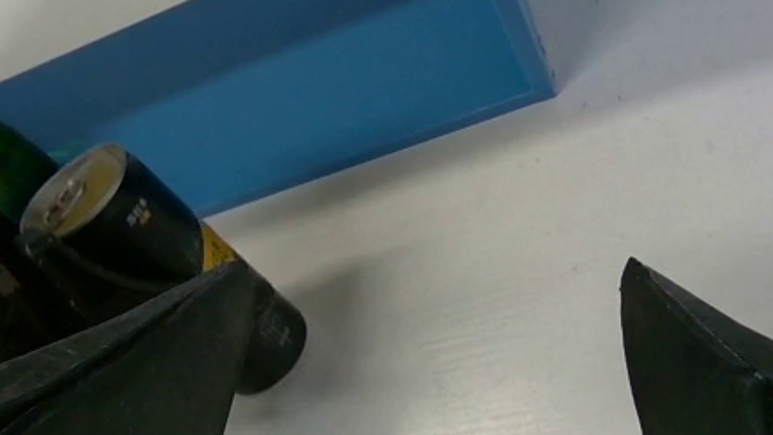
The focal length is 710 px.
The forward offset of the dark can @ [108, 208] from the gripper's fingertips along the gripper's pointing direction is 0.099 meters.
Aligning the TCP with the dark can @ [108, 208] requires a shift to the left.
